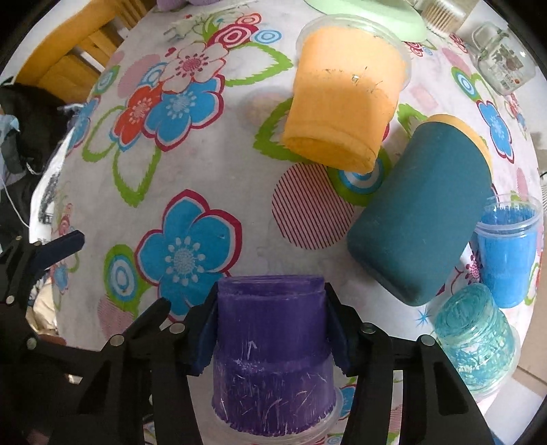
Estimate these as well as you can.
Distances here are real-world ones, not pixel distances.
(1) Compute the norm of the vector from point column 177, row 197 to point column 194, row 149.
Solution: My estimate is 3.8 centimetres.
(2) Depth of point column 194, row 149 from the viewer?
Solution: 13.9 centimetres from the camera.
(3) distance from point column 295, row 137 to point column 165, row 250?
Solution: About 11.5 centimetres apart.
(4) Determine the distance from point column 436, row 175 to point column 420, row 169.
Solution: Around 0.9 centimetres.
